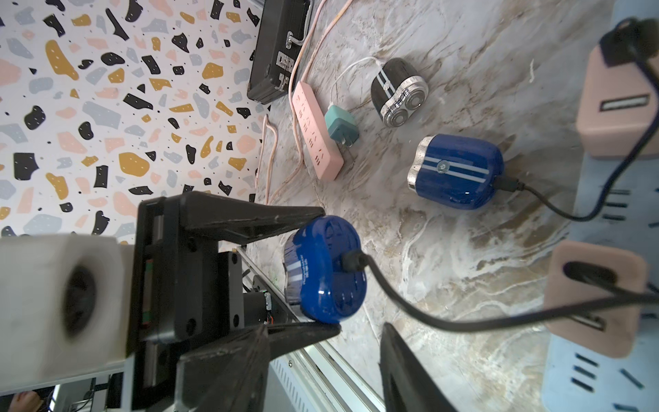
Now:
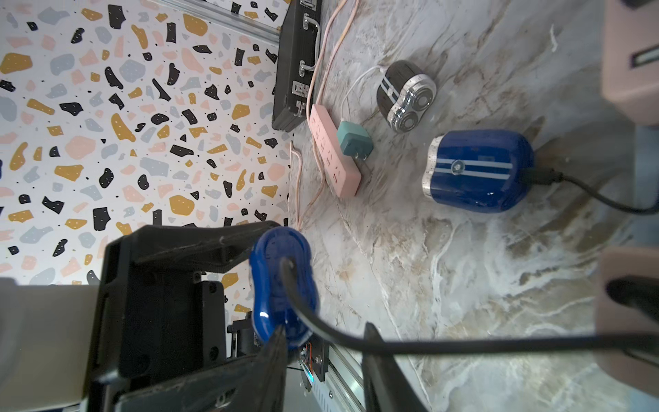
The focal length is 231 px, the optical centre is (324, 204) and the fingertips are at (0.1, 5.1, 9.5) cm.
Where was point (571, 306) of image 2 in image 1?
[513, 288]
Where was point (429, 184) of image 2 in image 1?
[414, 178]
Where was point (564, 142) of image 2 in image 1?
[527, 159]
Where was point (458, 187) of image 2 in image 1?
[441, 184]
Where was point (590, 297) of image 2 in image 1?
[528, 281]
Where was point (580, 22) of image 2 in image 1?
[554, 63]
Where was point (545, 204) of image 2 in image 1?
[505, 206]
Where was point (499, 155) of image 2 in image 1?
[478, 161]
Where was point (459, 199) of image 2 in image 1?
[439, 195]
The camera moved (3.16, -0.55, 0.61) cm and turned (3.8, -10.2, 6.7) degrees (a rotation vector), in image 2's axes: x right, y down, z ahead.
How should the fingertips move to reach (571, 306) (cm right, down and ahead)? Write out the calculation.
In image 1: (513, 288)
Lens distortion: small
With the camera's turn undone = (513, 288) rotated by (-3.8, 10.2, -6.7) degrees = (614, 294)
Disparity in x = 614 - 571 = 43 px
Pixels from centre = 614 - 324 = 290 px
Depth = (focal length × move right - pixels from centre × move ahead) / disparity = (231 × 3.16 - 290 × 0.61) / 43 = (729.96 - 176.9) / 43 = 553.06 / 43 = 12.9 cm
Right of the camera ≈ 13.9 cm
Down from the camera ≈ 5.3 cm
From the fingertips = (right, down, depth) - fingertips = (13.9, 5.3, 12.9) - (0.1, 5.1, 9.5) = (13.8, 0.2, 3.4) cm
Would closing now pinch that exact spot? no
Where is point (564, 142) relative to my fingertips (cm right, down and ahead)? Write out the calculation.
In image 1: (527, 159)
Lens distortion: small
With the camera's turn undone = (527, 159) rotated by (-3.8, 10.2, -6.7) degrees = (602, 137)
Disparity in x = 602 - 564 = 38 px
Pixels from centre = 602 - 324 = 278 px
Depth = (focal length × move right - pixels from centre × move ahead) / disparity = (231 × 3.16 - 278 × 0.61) / 38 = (729.96 - 169.58) / 38 = 560.38 / 38 = 14.7 cm
Right of the camera ≈ 15.4 cm
Down from the camera ≈ -3.7 cm
From the fingertips = (right, down, depth) - fingertips = (15.4, -3.7, 14.7) - (0.1, 5.1, 9.5) = (15.3, -8.8, 5.2) cm
Would closing now pinch that exact spot? no
